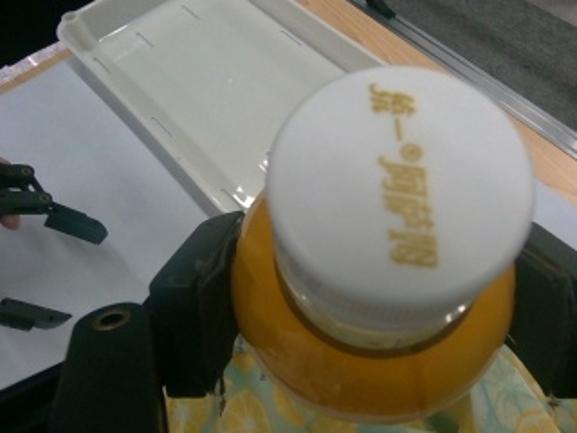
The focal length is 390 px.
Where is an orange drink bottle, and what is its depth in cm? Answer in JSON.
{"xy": [386, 226], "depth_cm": 4.8}
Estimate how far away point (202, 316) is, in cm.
6.9
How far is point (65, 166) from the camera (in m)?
0.374
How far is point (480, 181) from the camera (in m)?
0.050
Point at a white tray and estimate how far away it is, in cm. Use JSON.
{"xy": [211, 65], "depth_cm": 42.3}
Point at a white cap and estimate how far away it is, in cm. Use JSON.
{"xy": [402, 177], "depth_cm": 5.0}
